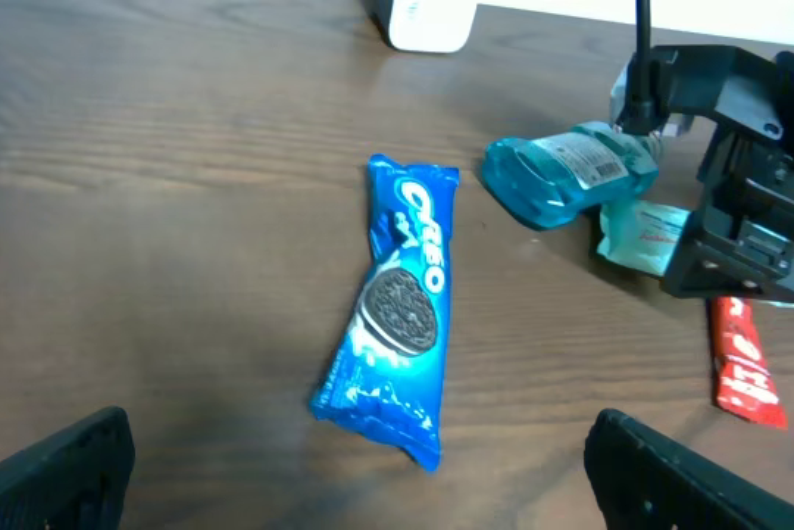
Where, left or right, would the red snack bar be in a left-right mirrored copy of the picture?
(A) right
(B) left
B
Which direction, left or right from the camera's perspective, does the red snack bar travel if someone pushes it directly toward the blue Oreo pack?
(A) right
(B) left
B
If the arm carries something sideways from the blue Oreo pack to the bottle @ column 560, row 174, which direction does it move across the picture, left or right?
(A) right
(B) left
A
In a coordinate system for this image where y increases upward, would the red snack bar get a lower y value than the bottle @ column 560, row 174?
(A) yes
(B) no
A
If you crop this photo a little at a time from the top edge, which of the red snack bar or the bottle @ column 560, row 174 gets cut off first?
(A) the bottle
(B) the red snack bar
A
